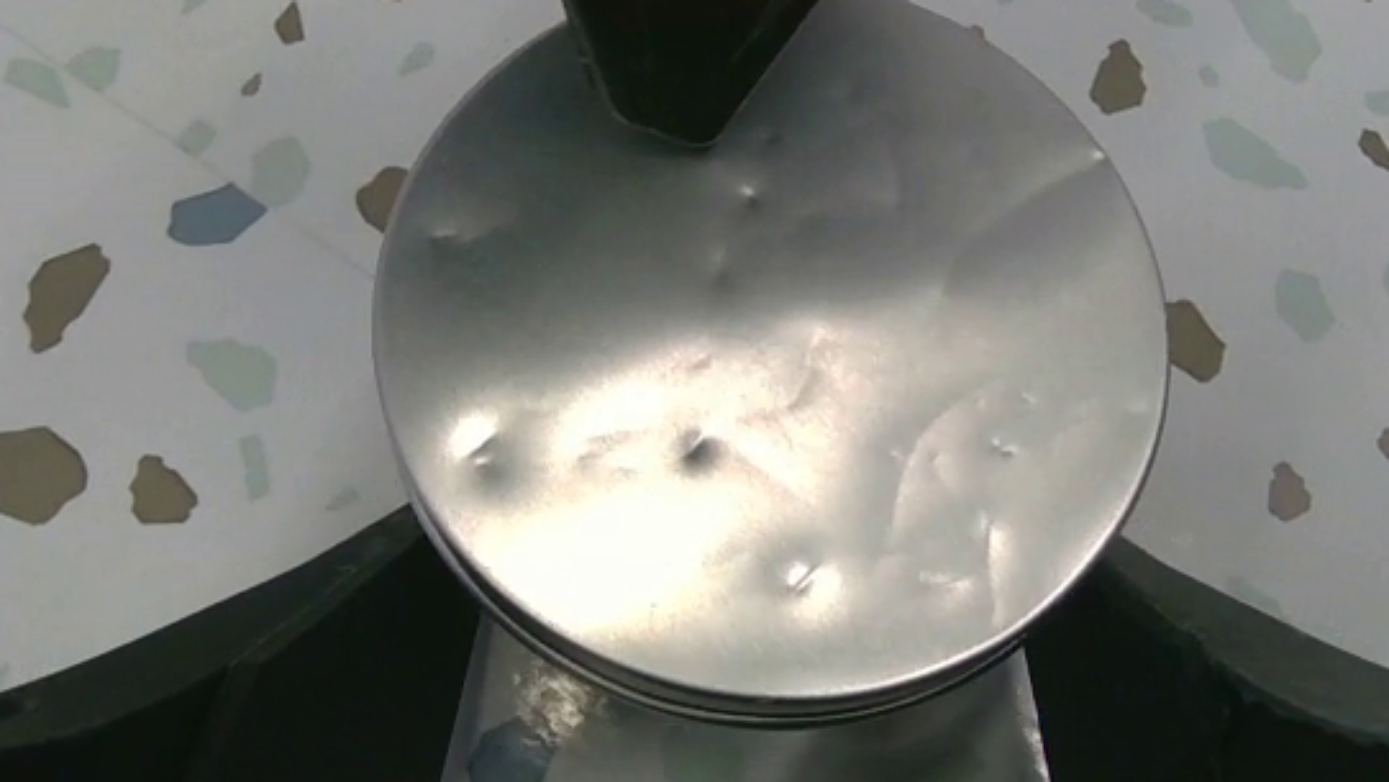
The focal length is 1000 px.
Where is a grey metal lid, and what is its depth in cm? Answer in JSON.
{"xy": [767, 419], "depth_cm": 9.5}
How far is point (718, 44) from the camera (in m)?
0.095
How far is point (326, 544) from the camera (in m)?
0.151
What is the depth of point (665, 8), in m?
0.091
